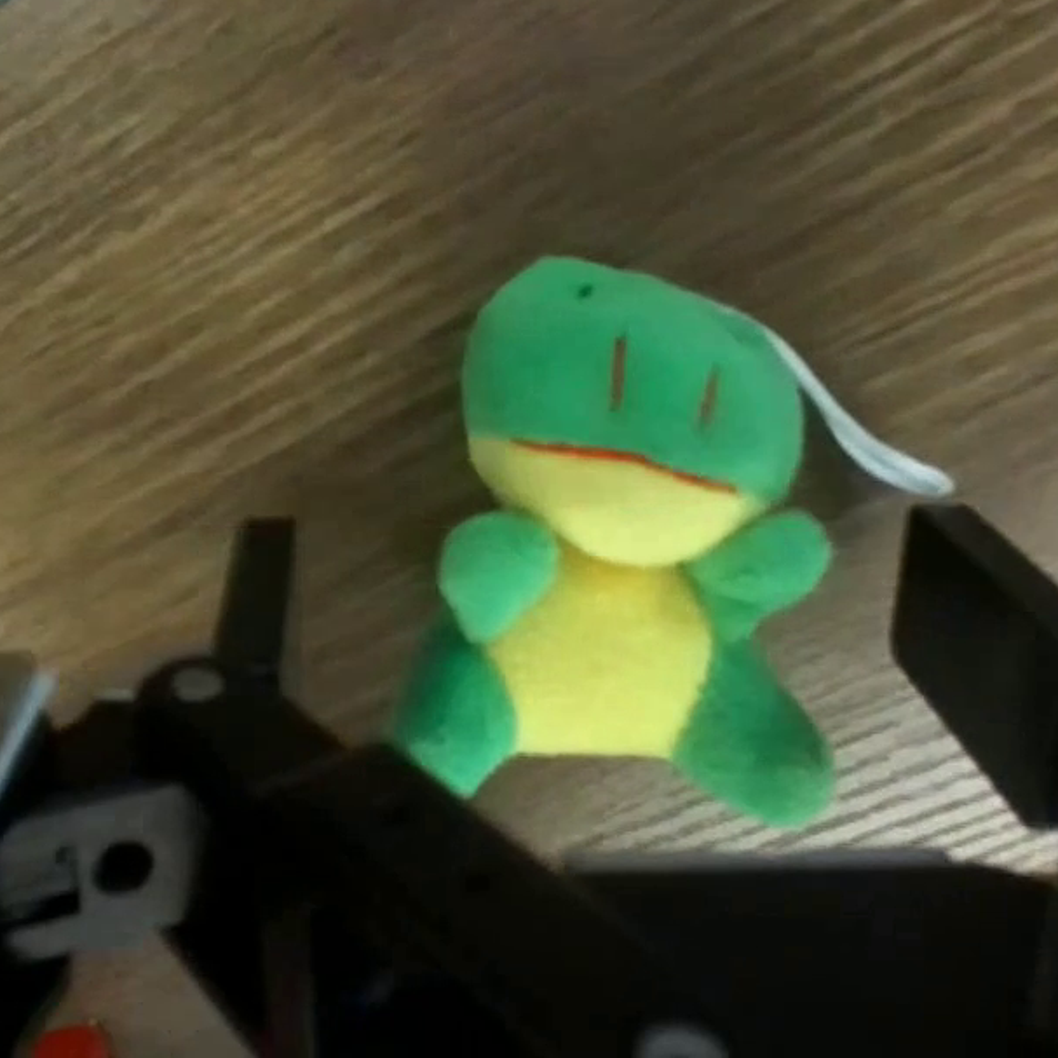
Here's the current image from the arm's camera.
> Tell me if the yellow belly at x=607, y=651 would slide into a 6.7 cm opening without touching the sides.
yep
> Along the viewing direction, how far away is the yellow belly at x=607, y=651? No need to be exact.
15 cm
